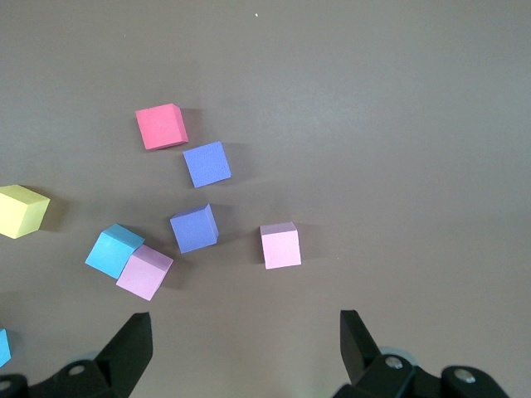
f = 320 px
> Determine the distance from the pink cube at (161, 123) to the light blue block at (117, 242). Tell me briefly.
approx 20.6 cm
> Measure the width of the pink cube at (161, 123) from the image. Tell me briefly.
6.5 cm, roughly.
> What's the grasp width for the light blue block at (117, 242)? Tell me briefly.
5.7 cm or so.
